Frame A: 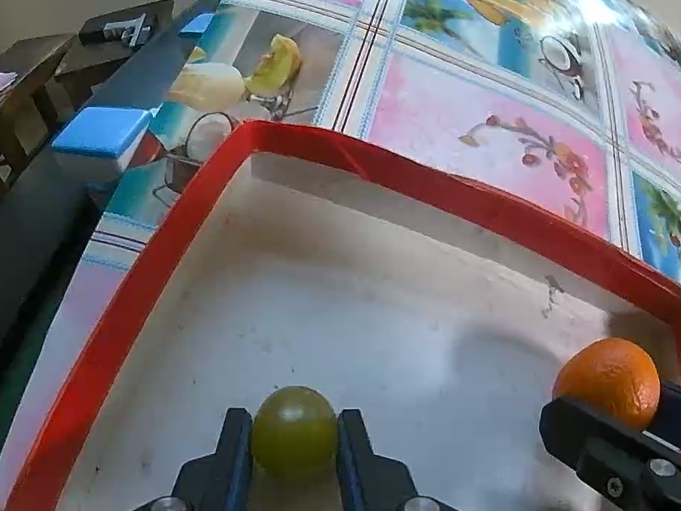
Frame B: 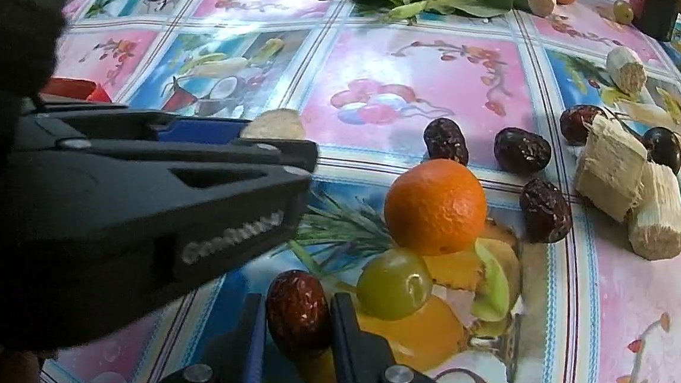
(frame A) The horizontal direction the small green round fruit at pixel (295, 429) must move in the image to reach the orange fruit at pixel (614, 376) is right.
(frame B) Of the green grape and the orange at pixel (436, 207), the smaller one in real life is the green grape.
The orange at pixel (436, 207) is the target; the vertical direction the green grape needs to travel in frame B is up.
